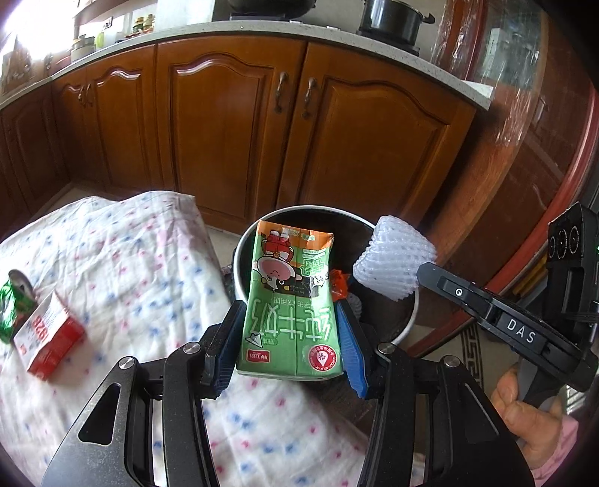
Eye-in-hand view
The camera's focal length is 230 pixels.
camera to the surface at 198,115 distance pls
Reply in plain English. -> The range from the camera to the surface at 198,115 is 53.9 cm.
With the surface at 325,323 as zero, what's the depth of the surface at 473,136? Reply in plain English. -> With the surface at 325,323 set to zero depth, the surface at 473,136 sits at 33.2 cm.
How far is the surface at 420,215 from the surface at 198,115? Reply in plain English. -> Straight-line distance, the surface at 420,215 to the surface at 198,115: 69.4 cm.
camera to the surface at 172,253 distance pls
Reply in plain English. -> The estimated depth of the surface at 172,253 from the camera is 22.1 cm.
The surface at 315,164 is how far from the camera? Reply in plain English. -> The surface at 315,164 sits 57.8 cm from the camera.
